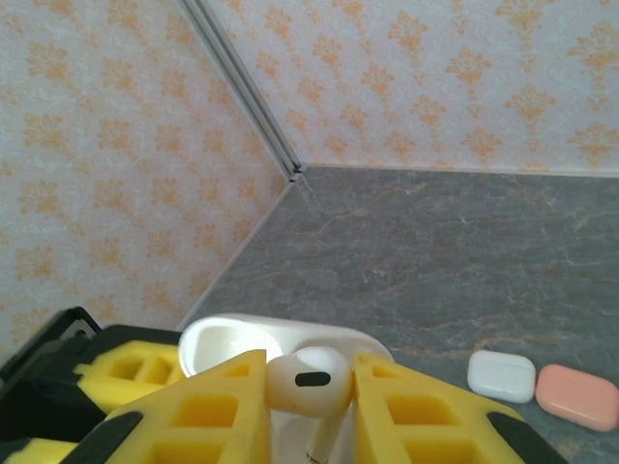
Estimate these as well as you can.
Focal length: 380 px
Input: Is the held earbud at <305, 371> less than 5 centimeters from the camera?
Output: no
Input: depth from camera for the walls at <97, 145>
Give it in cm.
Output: Around 58.7 centimeters.
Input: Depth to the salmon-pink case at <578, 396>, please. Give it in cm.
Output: Somewhere near 32.5 centimeters.
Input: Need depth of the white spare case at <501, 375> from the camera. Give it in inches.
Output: Roughly 14.3 inches.
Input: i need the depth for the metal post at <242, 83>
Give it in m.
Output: I'd say 0.745 meters.
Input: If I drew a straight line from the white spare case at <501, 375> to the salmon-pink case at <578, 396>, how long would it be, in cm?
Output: approx 6.2 centimeters
